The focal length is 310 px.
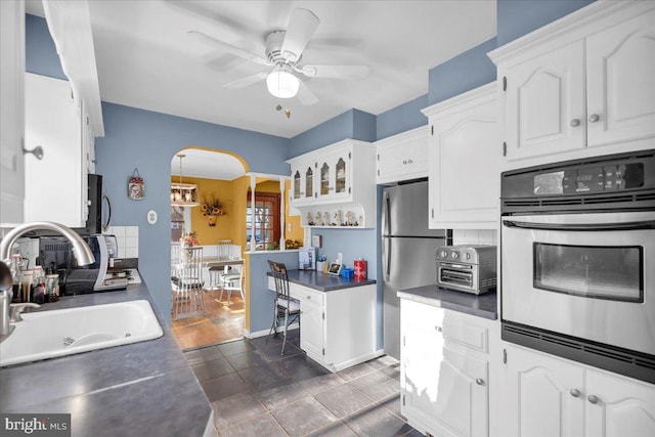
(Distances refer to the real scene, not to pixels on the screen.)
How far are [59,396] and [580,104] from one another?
6.96 feet

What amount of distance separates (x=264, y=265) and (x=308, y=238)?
0.69 m

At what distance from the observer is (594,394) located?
4.12ft

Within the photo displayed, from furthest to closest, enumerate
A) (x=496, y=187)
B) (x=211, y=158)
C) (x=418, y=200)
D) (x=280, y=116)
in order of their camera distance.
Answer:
1. (x=211, y=158)
2. (x=280, y=116)
3. (x=418, y=200)
4. (x=496, y=187)

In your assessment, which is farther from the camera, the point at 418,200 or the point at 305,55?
the point at 418,200

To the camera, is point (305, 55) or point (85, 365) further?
point (305, 55)

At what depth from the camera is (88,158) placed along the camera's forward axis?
7.25 feet

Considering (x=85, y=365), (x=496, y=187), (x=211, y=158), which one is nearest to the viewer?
(x=85, y=365)

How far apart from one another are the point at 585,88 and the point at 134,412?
196 cm

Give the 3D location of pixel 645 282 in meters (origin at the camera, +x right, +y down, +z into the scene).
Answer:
(1.16, 0.23, 1.12)

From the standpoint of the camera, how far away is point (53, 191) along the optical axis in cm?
172

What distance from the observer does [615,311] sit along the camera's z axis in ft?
3.91

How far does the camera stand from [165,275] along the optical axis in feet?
10.9

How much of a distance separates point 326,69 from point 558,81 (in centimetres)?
124

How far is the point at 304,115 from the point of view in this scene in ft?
11.4

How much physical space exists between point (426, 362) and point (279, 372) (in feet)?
5.02

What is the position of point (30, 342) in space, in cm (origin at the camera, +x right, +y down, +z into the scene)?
(-142, 59, 148)

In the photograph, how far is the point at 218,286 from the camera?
6.80 m

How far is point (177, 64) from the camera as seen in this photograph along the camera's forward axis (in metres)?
2.41

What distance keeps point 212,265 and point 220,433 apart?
156 inches

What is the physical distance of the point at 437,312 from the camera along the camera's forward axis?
1925mm

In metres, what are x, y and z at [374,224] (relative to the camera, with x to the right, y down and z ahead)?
(0.49, 0.06, 3.26)
